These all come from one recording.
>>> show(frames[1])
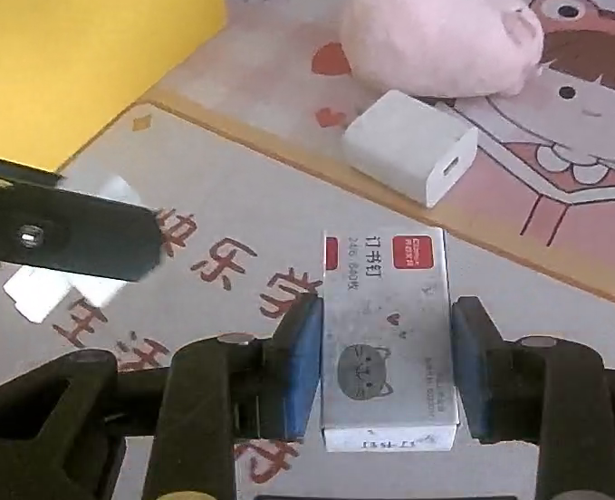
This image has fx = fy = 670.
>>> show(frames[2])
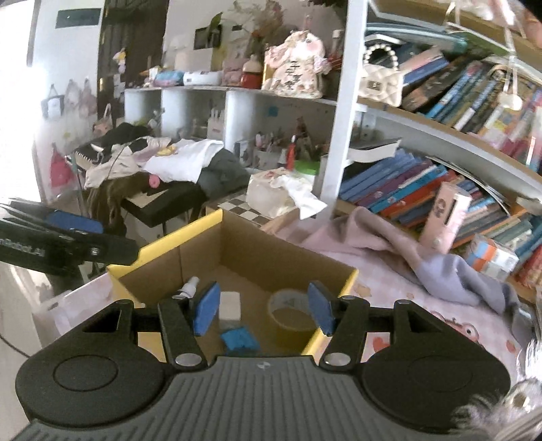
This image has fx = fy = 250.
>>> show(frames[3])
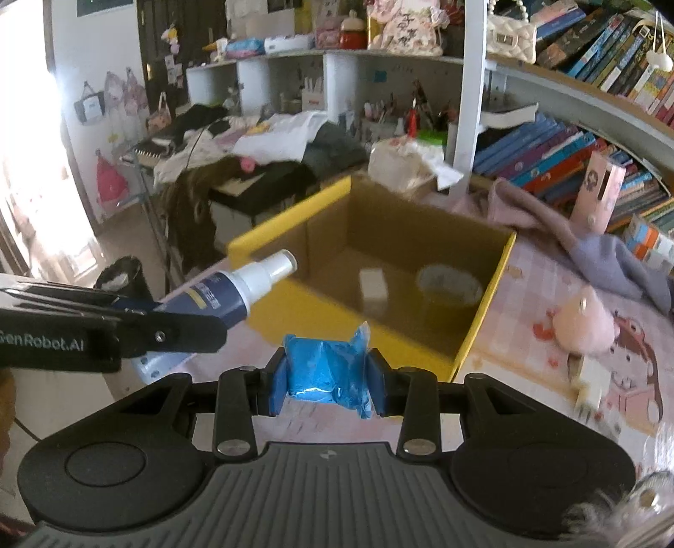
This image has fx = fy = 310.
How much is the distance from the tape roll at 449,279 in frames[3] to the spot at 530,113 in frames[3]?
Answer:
17in.
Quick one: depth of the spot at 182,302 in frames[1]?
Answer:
12in.
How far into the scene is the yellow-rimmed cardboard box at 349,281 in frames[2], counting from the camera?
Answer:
12in.
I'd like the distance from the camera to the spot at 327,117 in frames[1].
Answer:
15in.
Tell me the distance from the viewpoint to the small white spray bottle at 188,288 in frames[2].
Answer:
15in.
